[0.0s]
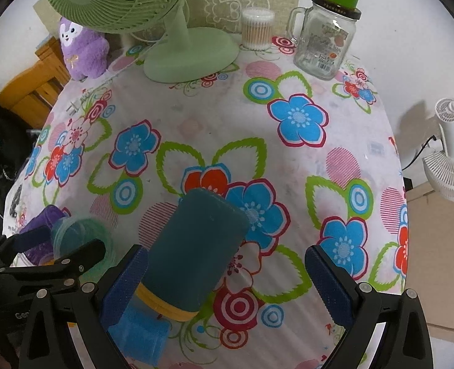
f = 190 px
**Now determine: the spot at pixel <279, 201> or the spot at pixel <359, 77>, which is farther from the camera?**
spot at pixel <359, 77>

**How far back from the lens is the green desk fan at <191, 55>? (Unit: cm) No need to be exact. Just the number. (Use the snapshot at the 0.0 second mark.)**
26

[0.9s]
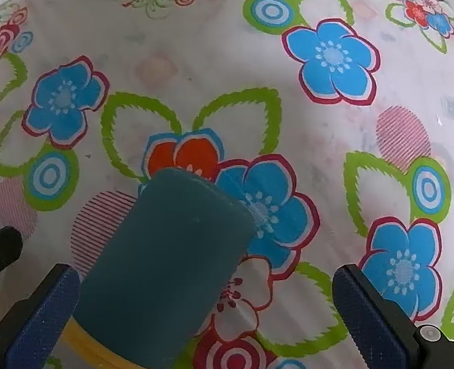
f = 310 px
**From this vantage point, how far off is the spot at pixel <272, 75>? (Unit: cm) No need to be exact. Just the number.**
22

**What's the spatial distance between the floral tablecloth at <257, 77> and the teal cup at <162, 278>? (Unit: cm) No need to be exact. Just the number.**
16

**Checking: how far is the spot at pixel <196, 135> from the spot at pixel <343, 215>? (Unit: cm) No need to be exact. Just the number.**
11

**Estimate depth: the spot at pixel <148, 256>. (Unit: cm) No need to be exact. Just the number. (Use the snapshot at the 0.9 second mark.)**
14

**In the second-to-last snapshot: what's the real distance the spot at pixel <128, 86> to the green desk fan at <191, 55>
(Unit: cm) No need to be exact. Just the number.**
12

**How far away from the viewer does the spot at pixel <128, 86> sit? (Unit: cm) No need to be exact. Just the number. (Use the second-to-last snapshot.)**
27

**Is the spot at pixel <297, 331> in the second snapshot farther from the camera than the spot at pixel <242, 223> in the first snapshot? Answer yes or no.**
yes

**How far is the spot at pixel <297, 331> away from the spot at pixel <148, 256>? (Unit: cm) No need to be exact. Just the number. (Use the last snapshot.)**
11

